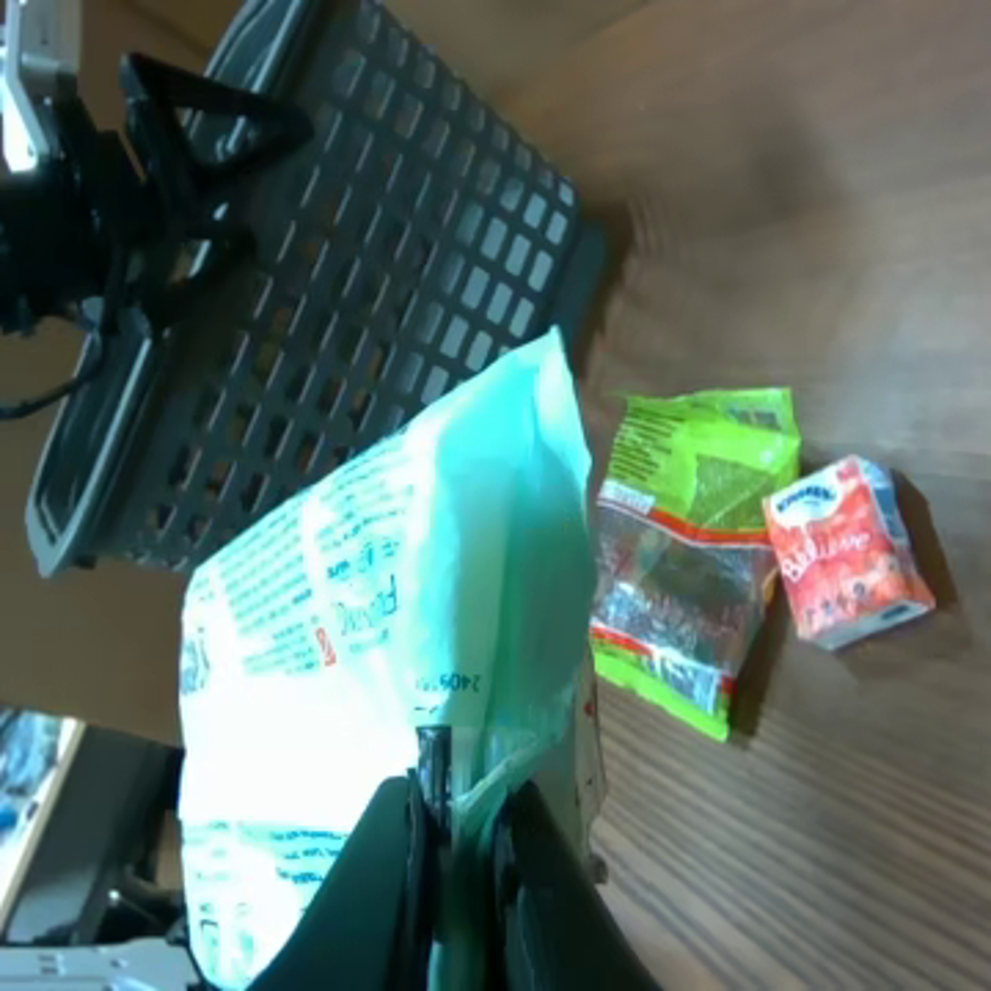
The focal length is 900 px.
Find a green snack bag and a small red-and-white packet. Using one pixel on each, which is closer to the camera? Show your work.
Green snack bag: at (703, 458), depth ≈ 46.8 cm
Small red-and-white packet: at (854, 590), depth ≈ 36.8 cm
Comparison: 36.8 < 46.8
Closer: small red-and-white packet
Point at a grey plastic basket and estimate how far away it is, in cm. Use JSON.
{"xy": [428, 257], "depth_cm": 57.7}
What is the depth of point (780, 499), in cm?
41.3
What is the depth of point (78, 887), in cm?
212.7
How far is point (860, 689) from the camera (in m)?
0.383
